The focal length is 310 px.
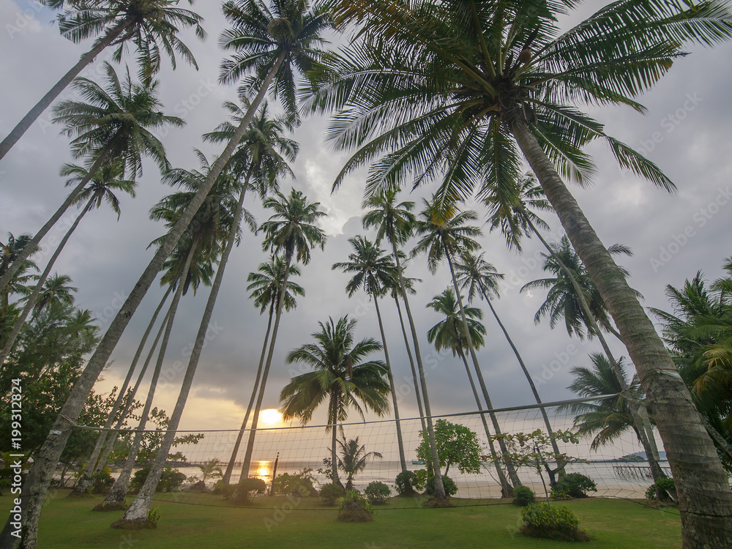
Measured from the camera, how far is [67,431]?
5348 millimetres

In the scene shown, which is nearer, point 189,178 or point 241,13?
point 241,13

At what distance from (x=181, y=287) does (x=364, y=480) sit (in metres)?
13.2

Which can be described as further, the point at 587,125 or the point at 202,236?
the point at 202,236

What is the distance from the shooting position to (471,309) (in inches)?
868

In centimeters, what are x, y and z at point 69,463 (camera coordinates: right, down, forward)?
(-1878, 1200, 1967)

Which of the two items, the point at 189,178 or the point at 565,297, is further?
the point at 565,297

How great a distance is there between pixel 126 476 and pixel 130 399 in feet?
22.6

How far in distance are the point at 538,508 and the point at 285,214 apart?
1688 centimetres

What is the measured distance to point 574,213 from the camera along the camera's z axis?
4168 millimetres

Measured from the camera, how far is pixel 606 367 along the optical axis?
19875 millimetres

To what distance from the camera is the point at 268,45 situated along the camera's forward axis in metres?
12.1

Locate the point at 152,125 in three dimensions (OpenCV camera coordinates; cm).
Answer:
(-978, -683, 1422)

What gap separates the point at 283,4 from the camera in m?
12.1

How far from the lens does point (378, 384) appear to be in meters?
19.0

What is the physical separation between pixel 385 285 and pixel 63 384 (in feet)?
62.7

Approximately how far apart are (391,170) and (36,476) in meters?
8.34

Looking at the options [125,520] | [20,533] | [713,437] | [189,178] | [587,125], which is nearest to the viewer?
[20,533]

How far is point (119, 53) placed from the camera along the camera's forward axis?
1122cm

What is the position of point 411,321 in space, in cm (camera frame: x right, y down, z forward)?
(263, 275, 1809)

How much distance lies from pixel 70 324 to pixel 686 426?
32.7 metres

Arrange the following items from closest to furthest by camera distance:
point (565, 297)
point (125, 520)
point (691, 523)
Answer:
point (691, 523) < point (125, 520) < point (565, 297)

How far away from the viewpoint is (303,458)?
8797 mm
